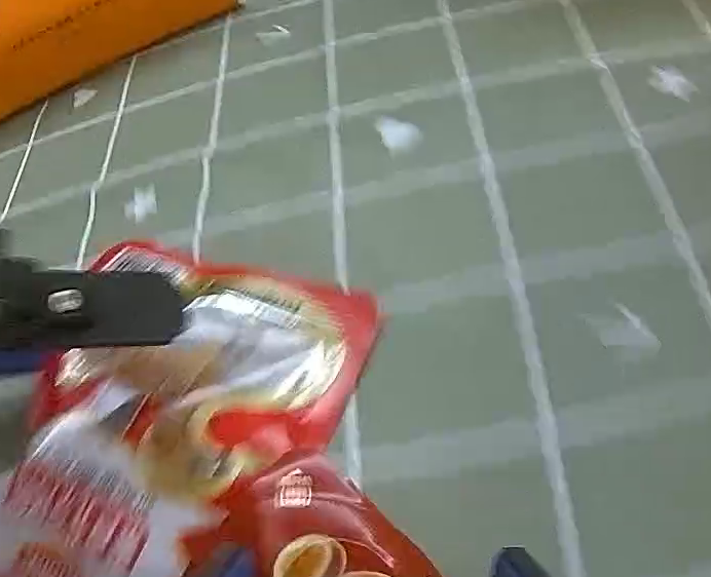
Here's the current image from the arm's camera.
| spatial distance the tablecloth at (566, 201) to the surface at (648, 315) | 4.8 cm |
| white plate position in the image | Not in view |
